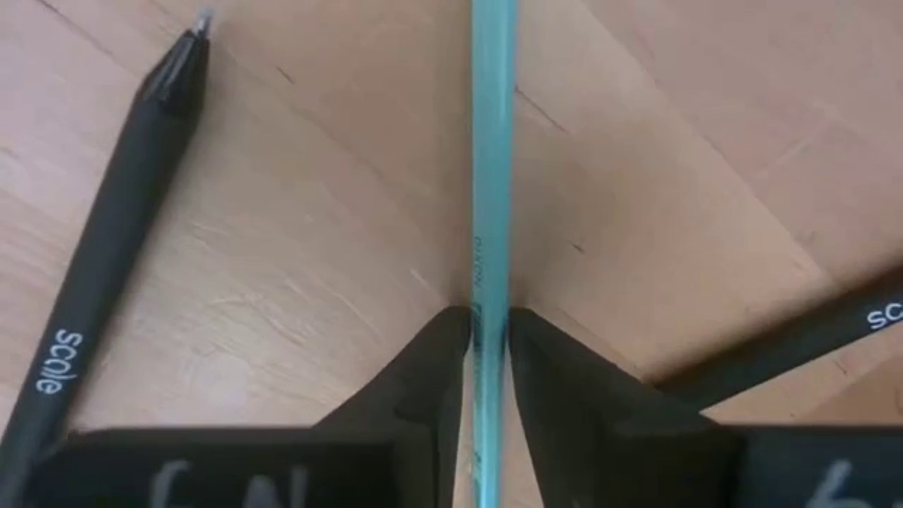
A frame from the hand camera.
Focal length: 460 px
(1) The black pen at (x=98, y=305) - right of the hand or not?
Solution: no
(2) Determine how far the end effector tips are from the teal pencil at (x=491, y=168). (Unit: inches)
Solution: approximately 1.6 inches
